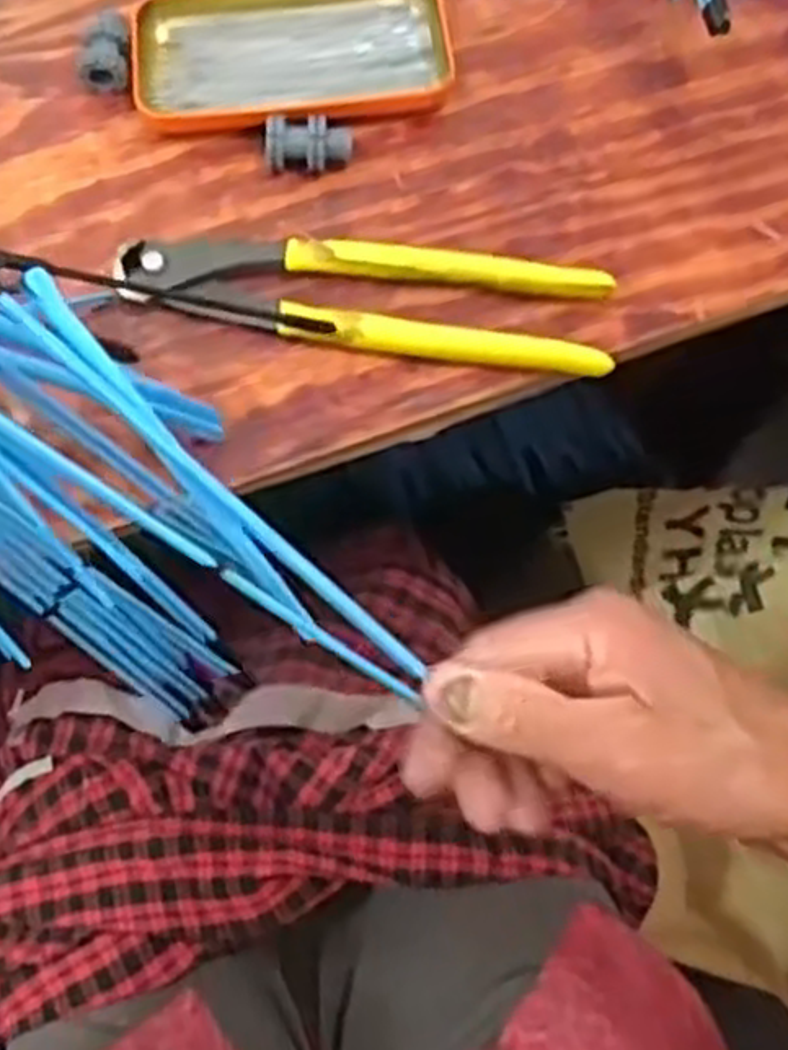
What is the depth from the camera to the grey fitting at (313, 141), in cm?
51.7
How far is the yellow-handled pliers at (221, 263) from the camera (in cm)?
48.4
